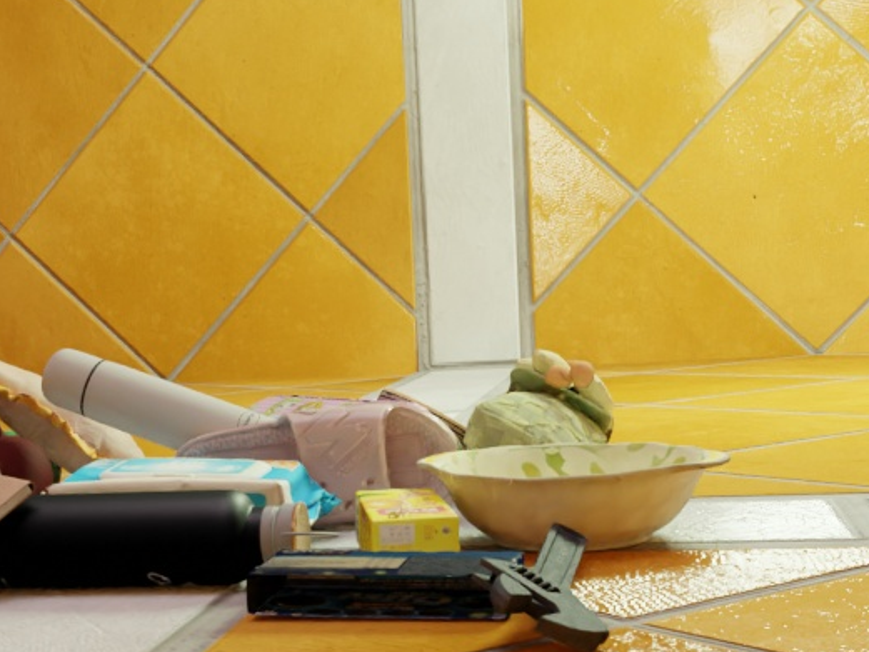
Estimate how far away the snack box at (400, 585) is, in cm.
88.3
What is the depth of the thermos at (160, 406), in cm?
127.2
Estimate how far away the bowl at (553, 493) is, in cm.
106.9
